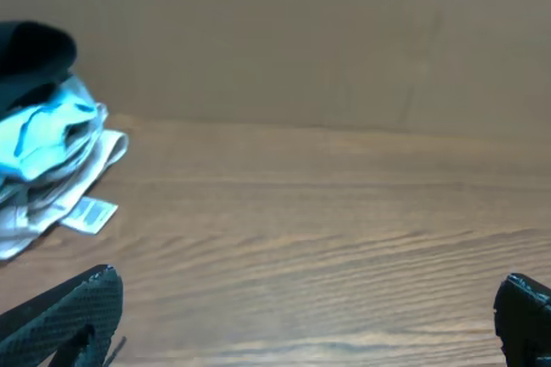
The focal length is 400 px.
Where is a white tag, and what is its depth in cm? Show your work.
Location: (89, 215)
Edges: (77, 229), (100, 200)
Size in the image = √((100 − 77)² + (229 − 200)²) = 37 px
Physical size ≈ 3.6 cm
Depth = focal length × physical size ÷ size in the image = 400 × 3.6 ÷ 37 = 38.9 cm
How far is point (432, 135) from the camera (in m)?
0.704
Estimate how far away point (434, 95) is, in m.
0.670
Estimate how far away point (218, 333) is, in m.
0.302
